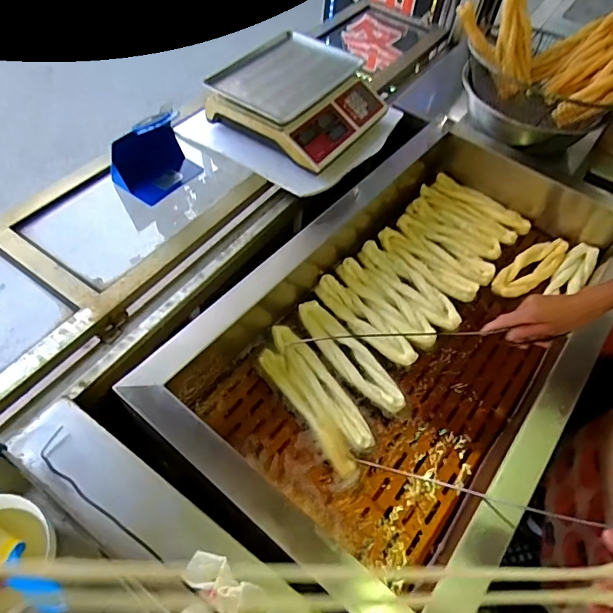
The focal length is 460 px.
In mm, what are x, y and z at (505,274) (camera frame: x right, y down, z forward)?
(441, -70, 1016)

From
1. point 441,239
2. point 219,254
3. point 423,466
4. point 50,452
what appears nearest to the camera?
point 50,452

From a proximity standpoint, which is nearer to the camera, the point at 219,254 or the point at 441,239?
the point at 219,254

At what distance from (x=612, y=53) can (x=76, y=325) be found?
1236 mm

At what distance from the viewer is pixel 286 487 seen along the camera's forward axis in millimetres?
739

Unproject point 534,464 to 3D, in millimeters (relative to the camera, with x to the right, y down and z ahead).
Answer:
(324, 224, 651)

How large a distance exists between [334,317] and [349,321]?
3.1 centimetres

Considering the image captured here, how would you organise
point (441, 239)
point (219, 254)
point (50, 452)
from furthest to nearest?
point (441, 239)
point (219, 254)
point (50, 452)

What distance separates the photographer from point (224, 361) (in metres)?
0.867

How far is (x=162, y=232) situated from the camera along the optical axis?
1.105 metres

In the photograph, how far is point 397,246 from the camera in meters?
1.037

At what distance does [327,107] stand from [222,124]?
24.1cm

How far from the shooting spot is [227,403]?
825mm

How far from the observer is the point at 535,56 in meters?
1.236

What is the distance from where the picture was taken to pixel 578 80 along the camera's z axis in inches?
42.24

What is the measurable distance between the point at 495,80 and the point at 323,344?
728 mm

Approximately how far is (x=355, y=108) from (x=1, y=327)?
0.853 m

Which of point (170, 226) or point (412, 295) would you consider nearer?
point (412, 295)

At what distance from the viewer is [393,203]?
1.108 m

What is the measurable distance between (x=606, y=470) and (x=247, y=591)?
59.2cm

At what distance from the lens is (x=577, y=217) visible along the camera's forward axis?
1.081m

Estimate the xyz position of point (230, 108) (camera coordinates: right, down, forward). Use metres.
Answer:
(-0.165, -0.429, 0.996)

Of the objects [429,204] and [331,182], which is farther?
[429,204]
